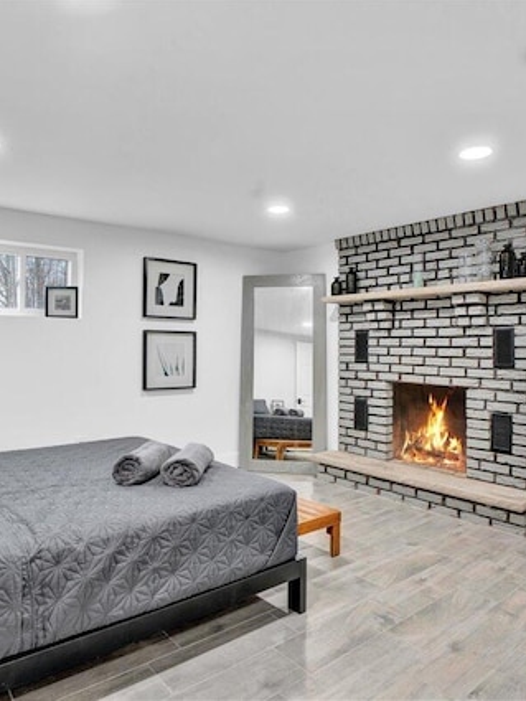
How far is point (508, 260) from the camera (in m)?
3.796
